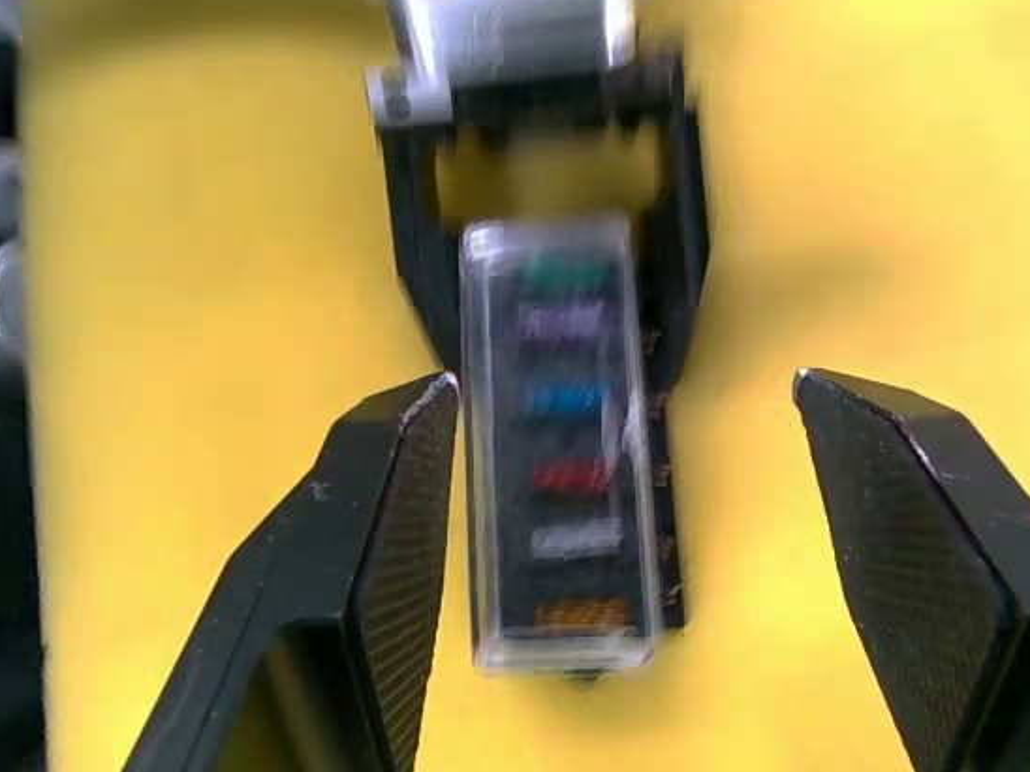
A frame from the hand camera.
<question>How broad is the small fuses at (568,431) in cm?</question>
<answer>3.9 centimeters</answer>
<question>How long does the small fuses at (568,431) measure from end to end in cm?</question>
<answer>9.6 centimeters</answer>
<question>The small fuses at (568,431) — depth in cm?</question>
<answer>15.5 centimeters</answer>
